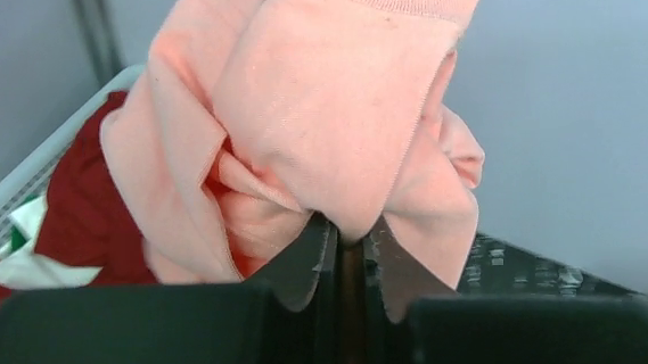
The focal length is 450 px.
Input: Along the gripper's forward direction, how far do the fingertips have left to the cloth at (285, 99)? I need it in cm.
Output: roughly 1.0 cm
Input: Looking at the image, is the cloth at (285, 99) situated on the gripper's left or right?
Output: left
